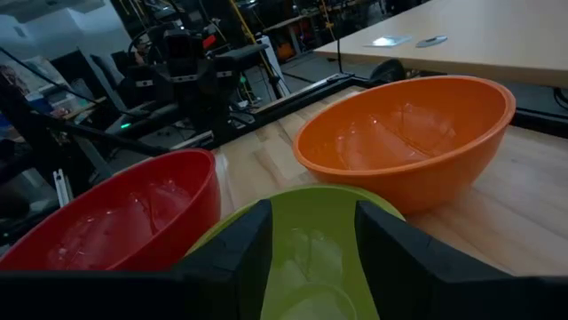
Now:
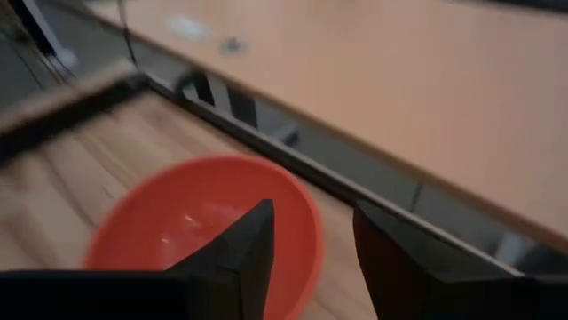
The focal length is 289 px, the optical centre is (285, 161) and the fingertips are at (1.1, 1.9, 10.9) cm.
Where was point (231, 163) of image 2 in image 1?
[413, 83]
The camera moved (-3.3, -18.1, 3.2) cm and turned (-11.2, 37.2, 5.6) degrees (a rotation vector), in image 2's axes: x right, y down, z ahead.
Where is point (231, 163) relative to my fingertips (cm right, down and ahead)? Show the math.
Same point in image 1: (413, 83)
Lens distortion: small
With the camera's turn undone = (413, 83) rotated by (11.2, -37.2, -5.6) degrees = (207, 20)
Disparity in y = 20 - 163 = -143 px
Pixels from centre = 20 - 161 = -141 px
Depth = (focal length * move down - pixels from centre * move ahead) / disparity = (289 * (-18.1) - (-141) * 3.2) / (-143) = (-5230.9 - (-451.2)) / (-143) = -4779.7 / (-143) = 33.4 cm
Right of the camera = (x - centre x) * depth / focal length = (231 - 285) * 33.4 / 289 = -6.2 cm
Down from the camera = (y - centre y) * depth / focal length = (163 - 161) * 33.4 / 289 = 0.2 cm
Offset = (right, down, depth) - fingertips = (-6.2, 0.2, 33.4) - (1.1, 1.9, 10.9) = (-7.3, -1.7, 22.5) cm
Would closing now pinch that exact spot? no
